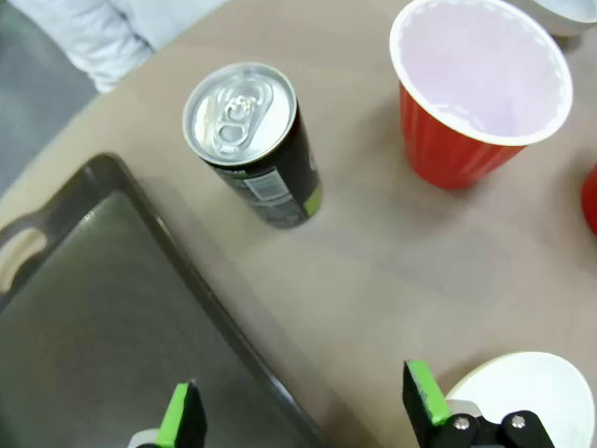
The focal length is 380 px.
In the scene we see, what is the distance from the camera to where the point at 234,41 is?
0.998 feet

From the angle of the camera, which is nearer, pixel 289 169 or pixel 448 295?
pixel 289 169

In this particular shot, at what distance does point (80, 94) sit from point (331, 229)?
1574 mm

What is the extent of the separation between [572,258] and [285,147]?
8.91 inches

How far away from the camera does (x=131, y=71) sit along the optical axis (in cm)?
31.4

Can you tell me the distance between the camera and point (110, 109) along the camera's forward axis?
30.6cm

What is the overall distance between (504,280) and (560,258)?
52 mm

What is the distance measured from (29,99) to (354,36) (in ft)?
5.87

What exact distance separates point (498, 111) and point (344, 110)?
0.374ft

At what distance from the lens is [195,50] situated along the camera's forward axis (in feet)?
1.01

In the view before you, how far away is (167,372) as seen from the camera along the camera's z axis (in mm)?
238

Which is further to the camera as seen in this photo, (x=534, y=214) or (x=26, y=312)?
(x=26, y=312)

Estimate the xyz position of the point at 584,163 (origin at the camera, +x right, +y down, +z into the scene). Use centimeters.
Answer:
(23.2, -5.0, 24.0)

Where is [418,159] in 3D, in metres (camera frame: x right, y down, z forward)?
(0.076, -0.041, 0.226)

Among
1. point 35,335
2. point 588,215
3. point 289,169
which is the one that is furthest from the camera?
point 35,335

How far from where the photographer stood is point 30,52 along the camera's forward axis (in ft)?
4.90

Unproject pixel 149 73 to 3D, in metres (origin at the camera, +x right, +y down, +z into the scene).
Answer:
(-0.136, -0.139, 0.309)

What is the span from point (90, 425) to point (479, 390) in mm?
277

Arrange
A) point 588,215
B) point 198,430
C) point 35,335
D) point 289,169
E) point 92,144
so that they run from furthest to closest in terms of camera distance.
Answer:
point 92,144
point 35,335
point 588,215
point 289,169
point 198,430

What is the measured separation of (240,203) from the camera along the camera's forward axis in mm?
266

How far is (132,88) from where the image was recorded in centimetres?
30.8

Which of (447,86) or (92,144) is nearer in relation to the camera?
(447,86)

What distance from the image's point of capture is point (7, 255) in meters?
0.28
